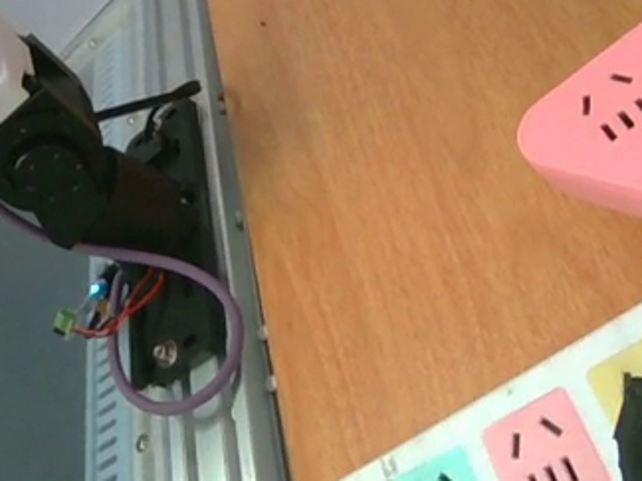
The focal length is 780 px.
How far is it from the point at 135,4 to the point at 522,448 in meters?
0.535

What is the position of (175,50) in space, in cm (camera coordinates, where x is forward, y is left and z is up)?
(59.0, 11.4, 14.8)

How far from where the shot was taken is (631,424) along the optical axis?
3.85 inches

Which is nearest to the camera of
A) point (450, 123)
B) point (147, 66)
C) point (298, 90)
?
point (450, 123)

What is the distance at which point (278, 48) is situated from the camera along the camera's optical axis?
1.649 ft

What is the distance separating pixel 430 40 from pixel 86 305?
0.873 ft

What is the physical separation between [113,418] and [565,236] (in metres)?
0.287

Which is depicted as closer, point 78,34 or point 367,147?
point 367,147

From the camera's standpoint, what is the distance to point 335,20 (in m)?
0.471

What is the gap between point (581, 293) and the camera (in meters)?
0.307

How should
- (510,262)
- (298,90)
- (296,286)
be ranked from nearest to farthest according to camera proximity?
(510,262) → (296,286) → (298,90)

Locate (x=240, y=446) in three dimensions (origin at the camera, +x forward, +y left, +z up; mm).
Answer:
(396, 40, -101)

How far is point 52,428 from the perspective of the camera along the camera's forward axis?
513 millimetres

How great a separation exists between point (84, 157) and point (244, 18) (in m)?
0.197

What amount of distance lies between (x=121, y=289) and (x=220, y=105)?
0.148m

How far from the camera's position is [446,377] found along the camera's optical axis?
0.334m

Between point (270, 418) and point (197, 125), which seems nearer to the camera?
point (270, 418)

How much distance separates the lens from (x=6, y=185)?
386 millimetres

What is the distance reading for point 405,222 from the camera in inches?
14.87

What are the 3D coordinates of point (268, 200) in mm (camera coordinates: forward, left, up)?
(452, 31, 23)

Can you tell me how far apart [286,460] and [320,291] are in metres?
0.082

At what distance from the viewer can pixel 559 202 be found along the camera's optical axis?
327mm

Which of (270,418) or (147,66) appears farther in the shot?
(147,66)
